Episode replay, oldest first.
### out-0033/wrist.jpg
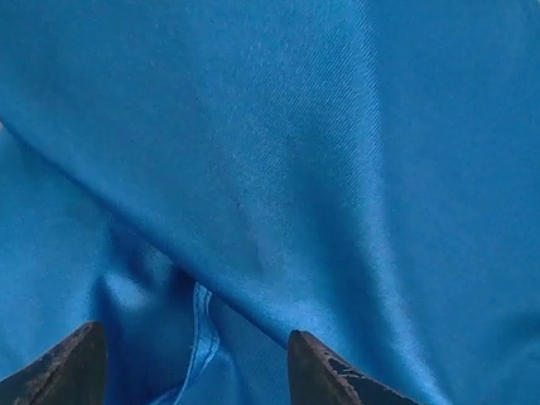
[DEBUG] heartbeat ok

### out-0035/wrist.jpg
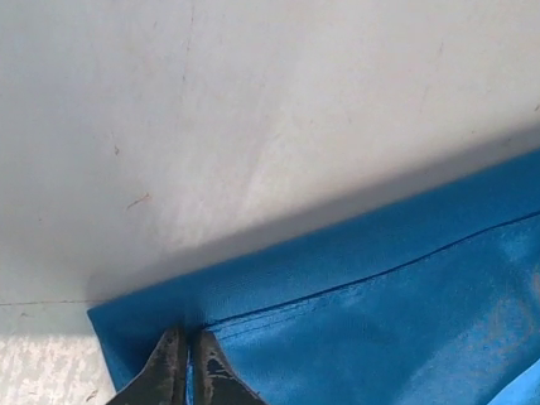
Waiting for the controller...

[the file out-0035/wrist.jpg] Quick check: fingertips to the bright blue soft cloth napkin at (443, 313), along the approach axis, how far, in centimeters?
The bright blue soft cloth napkin at (443, 313): 2.8 centimeters.
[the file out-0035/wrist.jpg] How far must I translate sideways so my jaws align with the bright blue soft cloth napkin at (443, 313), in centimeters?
Looks like 8.7 centimeters right.
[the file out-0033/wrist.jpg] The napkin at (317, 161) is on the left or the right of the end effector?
Easy: right.
